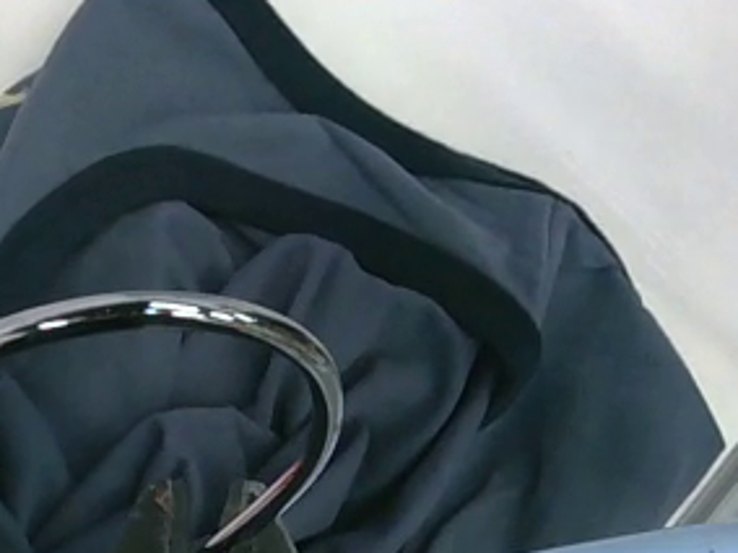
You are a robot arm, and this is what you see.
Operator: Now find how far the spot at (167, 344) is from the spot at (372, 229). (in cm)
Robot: 7.5 cm.
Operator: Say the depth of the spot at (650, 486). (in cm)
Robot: 31.8 cm.
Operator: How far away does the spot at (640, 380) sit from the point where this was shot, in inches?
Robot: 12.7 in.
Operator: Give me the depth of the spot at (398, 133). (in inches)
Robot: 13.7 in.
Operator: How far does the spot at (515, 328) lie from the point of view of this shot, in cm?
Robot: 29.3 cm.
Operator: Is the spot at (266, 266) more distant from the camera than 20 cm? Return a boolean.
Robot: True
